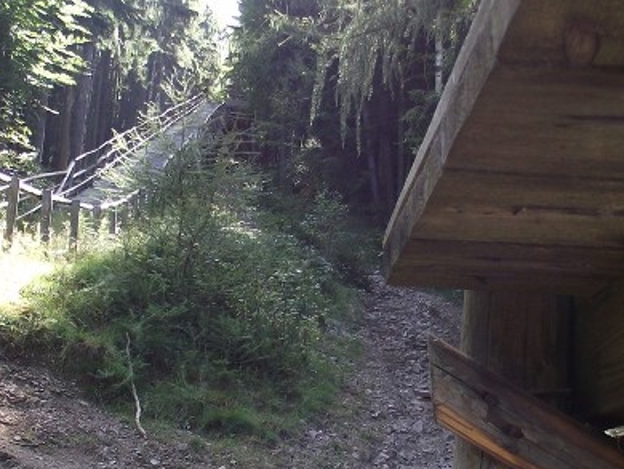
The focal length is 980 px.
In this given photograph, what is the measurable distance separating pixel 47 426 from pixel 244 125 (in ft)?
45.6

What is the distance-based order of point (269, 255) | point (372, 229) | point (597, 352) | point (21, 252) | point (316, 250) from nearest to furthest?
point (597, 352) → point (21, 252) → point (269, 255) → point (316, 250) → point (372, 229)

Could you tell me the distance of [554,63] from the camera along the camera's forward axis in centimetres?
126

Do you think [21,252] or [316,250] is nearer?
[21,252]

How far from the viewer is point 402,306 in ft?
47.8

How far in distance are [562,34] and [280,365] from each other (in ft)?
28.7

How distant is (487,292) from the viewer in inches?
97.4

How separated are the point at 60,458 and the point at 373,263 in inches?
383

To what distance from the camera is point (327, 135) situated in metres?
19.9

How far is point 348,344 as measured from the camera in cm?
1199

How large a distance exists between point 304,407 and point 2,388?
2.99 meters

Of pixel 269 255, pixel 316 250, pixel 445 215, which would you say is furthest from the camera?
pixel 316 250

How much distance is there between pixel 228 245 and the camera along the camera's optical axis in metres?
10.6

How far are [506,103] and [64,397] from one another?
6.95 metres

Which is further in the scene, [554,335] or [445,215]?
[554,335]

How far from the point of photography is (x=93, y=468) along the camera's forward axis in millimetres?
6938

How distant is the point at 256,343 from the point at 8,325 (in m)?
2.59

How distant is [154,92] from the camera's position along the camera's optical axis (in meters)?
35.9

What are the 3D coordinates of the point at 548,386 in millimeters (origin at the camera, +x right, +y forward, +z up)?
(582, 2388, -375)

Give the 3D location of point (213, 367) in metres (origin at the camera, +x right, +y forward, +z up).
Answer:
(-0.92, 9.25, -1.25)

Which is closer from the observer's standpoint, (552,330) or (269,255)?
(552,330)

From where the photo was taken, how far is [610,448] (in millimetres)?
2103

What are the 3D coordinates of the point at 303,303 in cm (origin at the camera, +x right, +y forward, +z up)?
(-10, 1158, -82)
